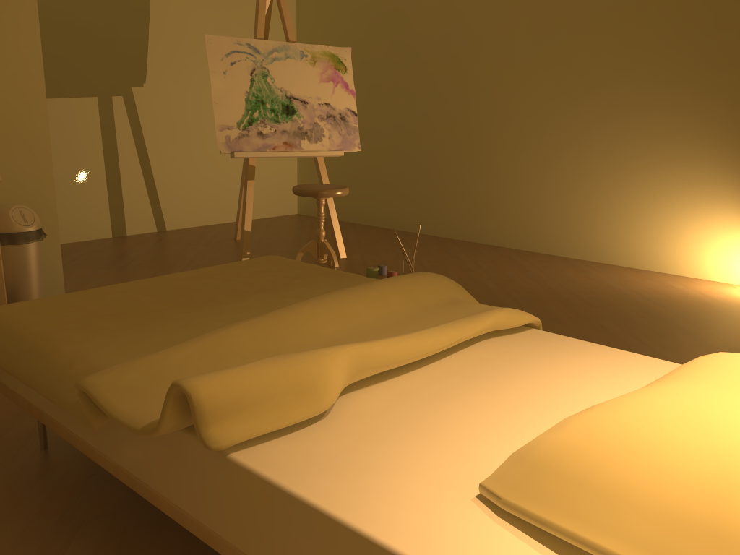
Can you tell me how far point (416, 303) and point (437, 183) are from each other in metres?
3.62

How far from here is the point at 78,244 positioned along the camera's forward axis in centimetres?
479

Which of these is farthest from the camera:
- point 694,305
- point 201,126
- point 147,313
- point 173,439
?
point 201,126

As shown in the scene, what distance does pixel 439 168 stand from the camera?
5.34m

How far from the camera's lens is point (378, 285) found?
6.12 feet

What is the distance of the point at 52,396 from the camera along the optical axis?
1.40m

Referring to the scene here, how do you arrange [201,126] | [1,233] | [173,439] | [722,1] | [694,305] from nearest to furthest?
1. [173,439]
2. [1,233]
3. [694,305]
4. [722,1]
5. [201,126]

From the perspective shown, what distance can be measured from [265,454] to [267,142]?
3263 millimetres

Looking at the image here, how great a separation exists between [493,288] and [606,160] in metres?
1.40

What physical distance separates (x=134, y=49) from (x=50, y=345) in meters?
4.09

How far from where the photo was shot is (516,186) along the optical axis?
193 inches

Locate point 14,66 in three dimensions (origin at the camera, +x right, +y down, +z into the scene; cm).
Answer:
(-172, -102, 310)

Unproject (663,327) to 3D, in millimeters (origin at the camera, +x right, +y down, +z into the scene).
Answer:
(1436, 246, 3133)

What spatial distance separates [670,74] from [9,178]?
388 centimetres

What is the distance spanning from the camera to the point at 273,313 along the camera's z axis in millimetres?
1574

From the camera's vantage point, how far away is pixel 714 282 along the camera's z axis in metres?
4.05

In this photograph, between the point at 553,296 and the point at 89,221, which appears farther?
the point at 89,221

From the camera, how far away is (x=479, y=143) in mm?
5049

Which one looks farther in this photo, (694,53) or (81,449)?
(694,53)

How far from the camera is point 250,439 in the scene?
3.85 ft

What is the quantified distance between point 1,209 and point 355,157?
11.3 feet

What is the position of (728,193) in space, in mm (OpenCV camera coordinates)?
(2217, -521, 3967)

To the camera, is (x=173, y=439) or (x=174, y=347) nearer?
(x=173, y=439)
